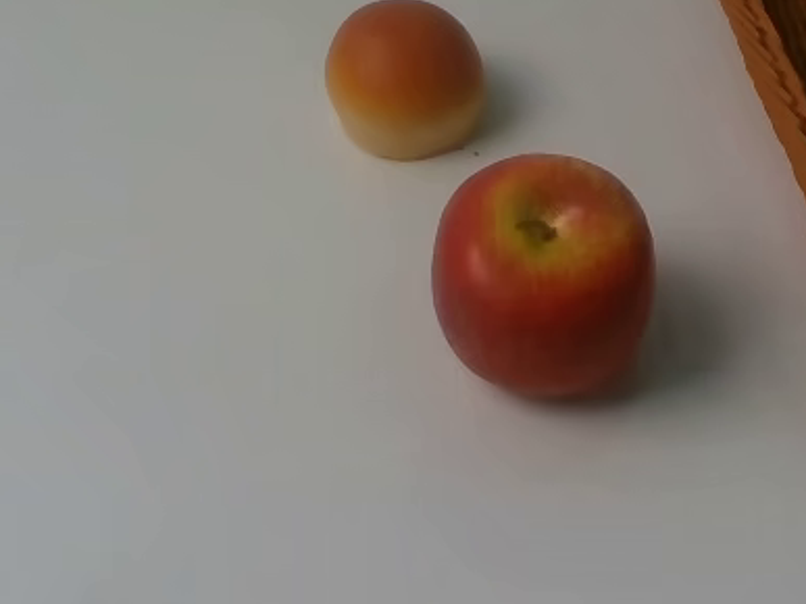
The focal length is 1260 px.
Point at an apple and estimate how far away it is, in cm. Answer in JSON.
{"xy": [542, 273], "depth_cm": 42.3}
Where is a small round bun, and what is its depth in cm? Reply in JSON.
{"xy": [405, 78], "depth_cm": 52.4}
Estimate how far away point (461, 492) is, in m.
0.448
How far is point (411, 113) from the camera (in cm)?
53.2
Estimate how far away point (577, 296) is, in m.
0.424
